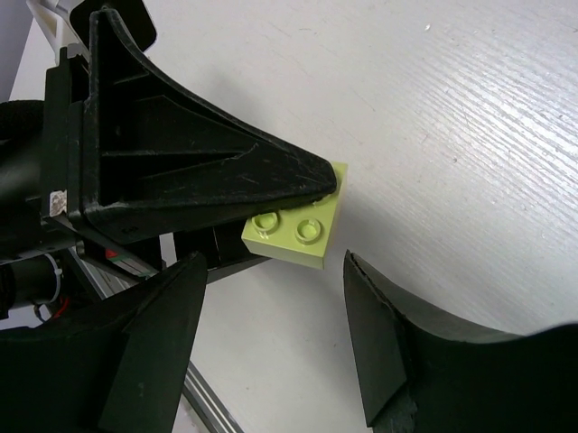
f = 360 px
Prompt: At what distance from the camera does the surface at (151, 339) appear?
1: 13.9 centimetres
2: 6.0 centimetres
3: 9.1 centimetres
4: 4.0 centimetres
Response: 3

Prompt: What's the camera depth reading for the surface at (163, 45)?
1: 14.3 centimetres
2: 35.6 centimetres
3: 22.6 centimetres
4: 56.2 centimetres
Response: 2

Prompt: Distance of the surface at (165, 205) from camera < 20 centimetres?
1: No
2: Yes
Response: 2

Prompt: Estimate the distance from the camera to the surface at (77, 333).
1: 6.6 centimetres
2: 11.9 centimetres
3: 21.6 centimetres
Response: 1

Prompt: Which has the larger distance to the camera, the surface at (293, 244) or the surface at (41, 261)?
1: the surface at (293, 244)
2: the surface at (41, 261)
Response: 2

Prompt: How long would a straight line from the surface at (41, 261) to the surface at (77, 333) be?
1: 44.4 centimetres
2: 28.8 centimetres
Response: 1

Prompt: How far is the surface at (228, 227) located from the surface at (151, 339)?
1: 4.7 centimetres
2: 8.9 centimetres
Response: 2

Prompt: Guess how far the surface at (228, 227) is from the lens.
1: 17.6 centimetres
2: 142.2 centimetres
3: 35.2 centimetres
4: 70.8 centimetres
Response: 1

